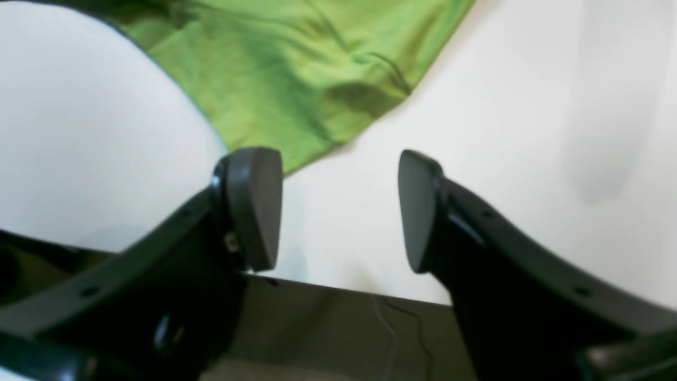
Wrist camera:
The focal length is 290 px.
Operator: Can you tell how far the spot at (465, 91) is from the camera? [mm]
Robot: It's roughly 204 millimeters from the lens.
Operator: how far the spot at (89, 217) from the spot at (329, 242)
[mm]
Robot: ~149 millimeters
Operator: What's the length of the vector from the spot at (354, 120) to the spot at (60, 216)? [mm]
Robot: My estimate is 191 millimeters.
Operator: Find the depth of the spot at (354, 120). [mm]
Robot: Somewhere near 189 millimeters.
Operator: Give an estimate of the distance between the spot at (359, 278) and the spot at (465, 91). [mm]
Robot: 150 millimeters
